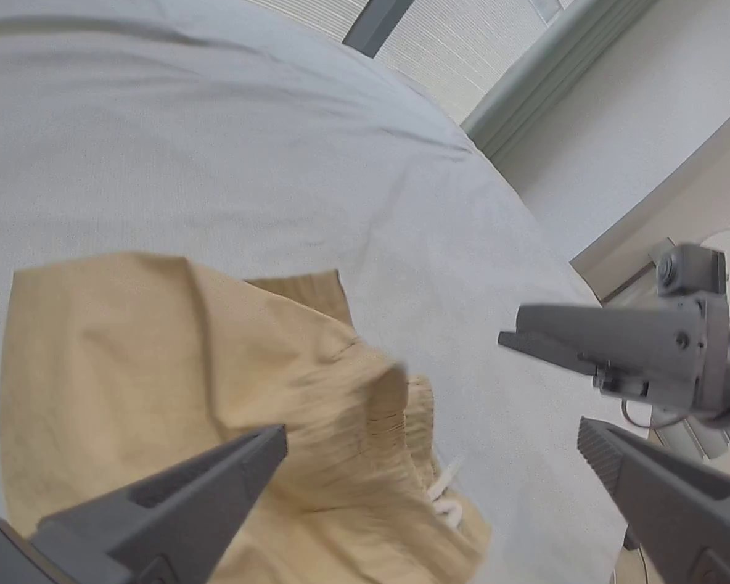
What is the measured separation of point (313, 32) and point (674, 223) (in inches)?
93.35

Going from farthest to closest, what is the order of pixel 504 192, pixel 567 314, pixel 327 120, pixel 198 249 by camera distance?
1. pixel 504 192
2. pixel 327 120
3. pixel 198 249
4. pixel 567 314

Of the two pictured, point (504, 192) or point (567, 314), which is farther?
point (504, 192)

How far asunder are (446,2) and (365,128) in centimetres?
97.9

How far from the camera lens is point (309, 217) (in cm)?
32.1

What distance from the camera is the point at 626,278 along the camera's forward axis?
1776 mm

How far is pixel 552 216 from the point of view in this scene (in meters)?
1.559

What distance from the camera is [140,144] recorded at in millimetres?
253

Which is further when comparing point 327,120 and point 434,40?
point 434,40

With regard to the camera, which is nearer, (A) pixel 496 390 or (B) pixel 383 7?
(A) pixel 496 390

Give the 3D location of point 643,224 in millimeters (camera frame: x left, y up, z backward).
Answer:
(-1837, 430, -1601)

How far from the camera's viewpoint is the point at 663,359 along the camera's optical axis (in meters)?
0.081

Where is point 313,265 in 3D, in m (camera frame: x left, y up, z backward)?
(0.046, 0.023, -0.288)

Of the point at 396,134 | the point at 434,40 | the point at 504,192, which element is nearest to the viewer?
the point at 396,134

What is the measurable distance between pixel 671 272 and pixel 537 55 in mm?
1629

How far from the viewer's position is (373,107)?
25.85 inches

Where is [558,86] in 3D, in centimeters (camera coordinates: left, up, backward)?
(-99.4, 110.4, -129.6)

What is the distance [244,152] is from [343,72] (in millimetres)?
563

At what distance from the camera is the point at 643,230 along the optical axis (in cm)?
164.3

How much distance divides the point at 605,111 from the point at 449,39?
0.939 m

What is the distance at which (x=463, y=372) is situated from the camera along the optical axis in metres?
0.301

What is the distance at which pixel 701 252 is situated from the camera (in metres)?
0.115

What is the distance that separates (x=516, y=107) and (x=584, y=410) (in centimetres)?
159.0
